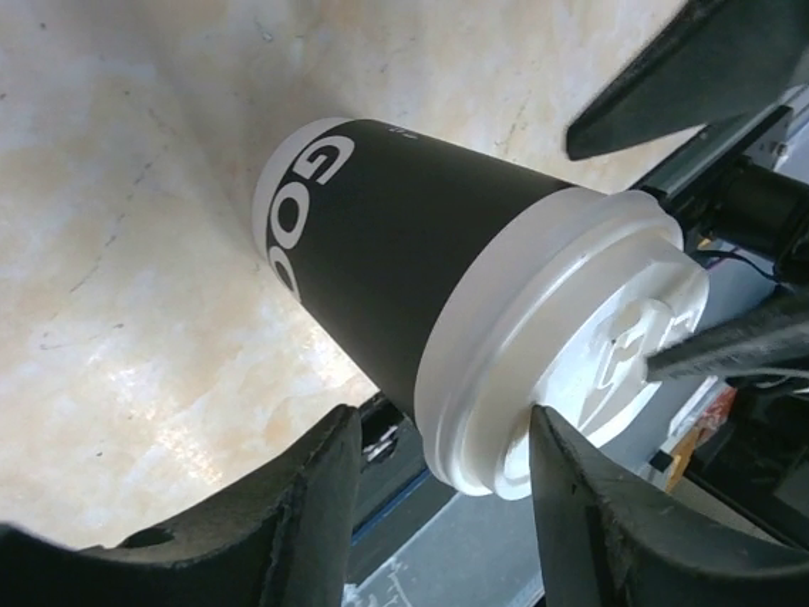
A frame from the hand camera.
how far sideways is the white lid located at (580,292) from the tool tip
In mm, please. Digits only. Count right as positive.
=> 29
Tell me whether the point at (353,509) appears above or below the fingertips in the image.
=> below
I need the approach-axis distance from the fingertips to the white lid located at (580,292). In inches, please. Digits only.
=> 0.3
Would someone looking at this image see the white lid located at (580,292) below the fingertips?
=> no
